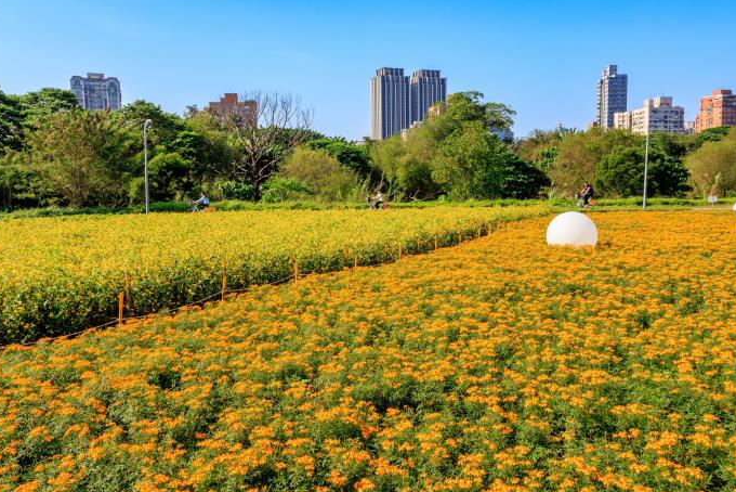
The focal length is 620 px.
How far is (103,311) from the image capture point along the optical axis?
11.9 metres

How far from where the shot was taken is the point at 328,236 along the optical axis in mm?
19057

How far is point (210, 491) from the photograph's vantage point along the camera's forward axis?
5.83 metres

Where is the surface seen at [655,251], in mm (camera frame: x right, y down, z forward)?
(7791, 161, 16762)

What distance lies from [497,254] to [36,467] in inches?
510

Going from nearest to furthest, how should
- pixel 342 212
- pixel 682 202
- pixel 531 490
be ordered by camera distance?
pixel 531 490 → pixel 342 212 → pixel 682 202

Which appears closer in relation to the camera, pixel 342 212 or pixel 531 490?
pixel 531 490

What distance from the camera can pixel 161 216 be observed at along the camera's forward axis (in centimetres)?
2980

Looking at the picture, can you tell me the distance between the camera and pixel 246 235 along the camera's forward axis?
2019 cm

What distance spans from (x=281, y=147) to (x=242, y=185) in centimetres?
647

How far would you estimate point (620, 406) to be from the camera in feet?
23.9

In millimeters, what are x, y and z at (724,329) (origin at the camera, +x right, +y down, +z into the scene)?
(5539, 1303, 9610)

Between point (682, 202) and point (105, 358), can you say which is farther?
point (682, 202)

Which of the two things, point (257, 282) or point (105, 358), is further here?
point (257, 282)

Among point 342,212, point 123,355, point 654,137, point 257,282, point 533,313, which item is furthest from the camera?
point 654,137

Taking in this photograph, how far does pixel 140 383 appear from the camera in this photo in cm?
814

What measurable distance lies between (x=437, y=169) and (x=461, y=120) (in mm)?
20826

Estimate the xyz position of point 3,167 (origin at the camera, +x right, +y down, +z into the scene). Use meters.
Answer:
(-21.00, -4.53, 35.50)

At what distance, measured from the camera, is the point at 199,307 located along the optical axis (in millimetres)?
12485

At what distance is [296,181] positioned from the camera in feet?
143

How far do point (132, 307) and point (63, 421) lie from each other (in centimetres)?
522

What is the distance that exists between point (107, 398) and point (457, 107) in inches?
2428

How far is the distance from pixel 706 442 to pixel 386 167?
5859 centimetres
